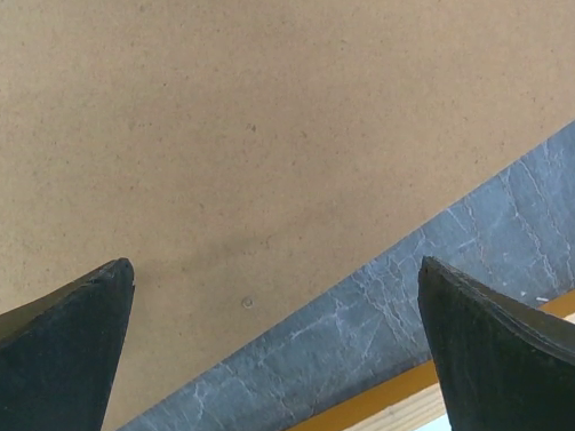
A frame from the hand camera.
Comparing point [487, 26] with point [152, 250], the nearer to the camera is point [152, 250].
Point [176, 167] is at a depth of 19 cm.
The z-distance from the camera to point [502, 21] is 24 cm.
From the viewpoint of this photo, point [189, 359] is 19 cm away.
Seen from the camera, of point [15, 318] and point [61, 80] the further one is point [61, 80].
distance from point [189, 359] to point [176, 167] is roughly 7 cm
